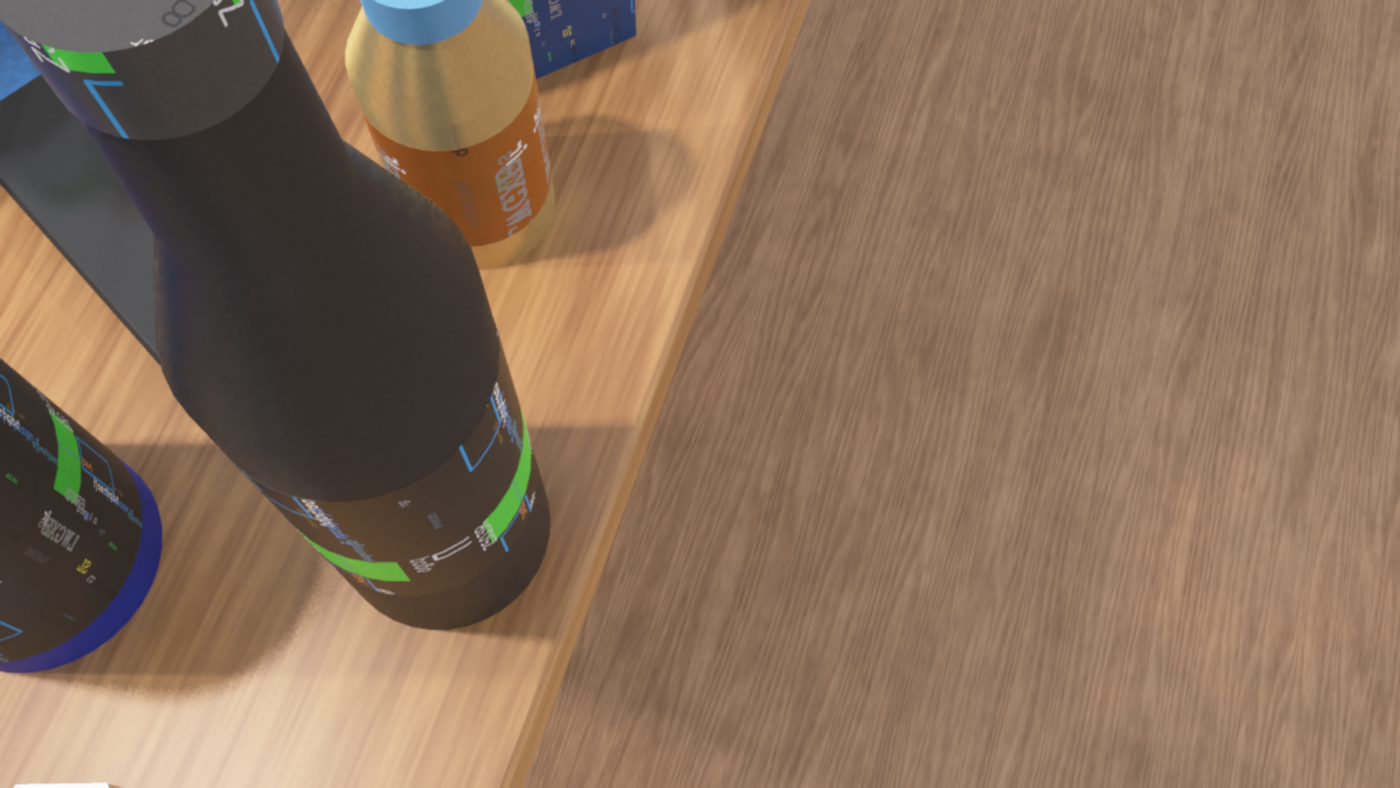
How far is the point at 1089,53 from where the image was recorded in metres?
1.376

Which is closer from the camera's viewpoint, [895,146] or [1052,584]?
[1052,584]

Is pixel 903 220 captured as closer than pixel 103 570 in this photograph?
No

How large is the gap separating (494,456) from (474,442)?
17 millimetres

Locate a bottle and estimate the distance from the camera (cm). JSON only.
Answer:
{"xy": [308, 302], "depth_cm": 19.5}

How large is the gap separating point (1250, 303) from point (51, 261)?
115.4cm

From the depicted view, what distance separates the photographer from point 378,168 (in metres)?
0.211

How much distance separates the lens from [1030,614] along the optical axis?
1.129 m

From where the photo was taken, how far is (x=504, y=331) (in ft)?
1.257

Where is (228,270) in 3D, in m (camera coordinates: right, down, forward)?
(-0.070, -0.018, 0.185)

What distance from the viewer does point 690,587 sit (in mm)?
1133

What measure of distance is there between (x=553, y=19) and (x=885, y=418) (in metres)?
0.847

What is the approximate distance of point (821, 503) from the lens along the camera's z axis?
1167 mm

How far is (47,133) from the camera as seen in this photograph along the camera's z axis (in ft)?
1.304

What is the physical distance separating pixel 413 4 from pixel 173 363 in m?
0.119

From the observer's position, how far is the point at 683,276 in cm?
39.2

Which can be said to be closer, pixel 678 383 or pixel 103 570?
pixel 103 570

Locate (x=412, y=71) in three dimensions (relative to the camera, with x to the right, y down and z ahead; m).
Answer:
(-0.072, -0.080, 0.311)
